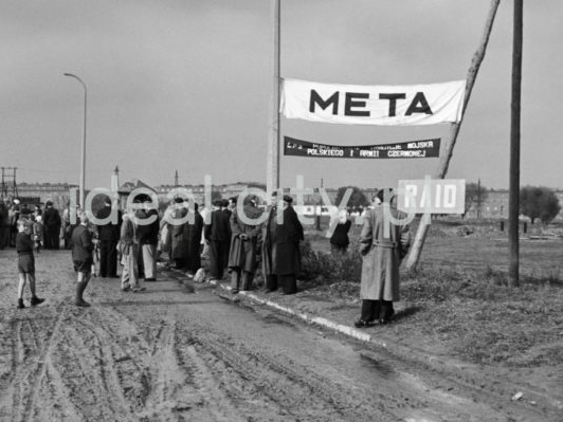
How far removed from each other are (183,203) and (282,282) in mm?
5119

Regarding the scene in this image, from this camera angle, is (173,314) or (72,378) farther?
(173,314)

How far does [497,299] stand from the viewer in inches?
431

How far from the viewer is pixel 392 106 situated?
1392 cm

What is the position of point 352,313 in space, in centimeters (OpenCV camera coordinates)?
(110, 158, 1084)

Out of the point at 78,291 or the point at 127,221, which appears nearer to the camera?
the point at 78,291

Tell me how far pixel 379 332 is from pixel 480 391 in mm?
2672

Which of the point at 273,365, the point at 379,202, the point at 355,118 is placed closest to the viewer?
the point at 273,365

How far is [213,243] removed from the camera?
16.0 m

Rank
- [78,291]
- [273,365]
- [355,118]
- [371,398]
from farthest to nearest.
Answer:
[355,118] > [78,291] > [273,365] > [371,398]

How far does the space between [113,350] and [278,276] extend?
17.6 feet

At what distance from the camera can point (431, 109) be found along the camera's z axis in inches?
550

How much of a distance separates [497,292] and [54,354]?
23.0 feet

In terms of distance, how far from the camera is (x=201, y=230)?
58.1 feet

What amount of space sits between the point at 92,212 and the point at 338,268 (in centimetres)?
581

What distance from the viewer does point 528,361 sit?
7564 millimetres

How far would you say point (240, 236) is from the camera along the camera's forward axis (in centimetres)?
1376

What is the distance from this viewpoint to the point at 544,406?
20.9 feet

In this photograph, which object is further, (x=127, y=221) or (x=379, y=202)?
(x=127, y=221)

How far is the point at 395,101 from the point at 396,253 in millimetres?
5049

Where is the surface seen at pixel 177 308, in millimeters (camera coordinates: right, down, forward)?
(-1787, 1668, 11921)

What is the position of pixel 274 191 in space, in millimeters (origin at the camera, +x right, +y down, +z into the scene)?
(-145, -393, 14443)

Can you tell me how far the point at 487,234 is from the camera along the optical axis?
56572 mm
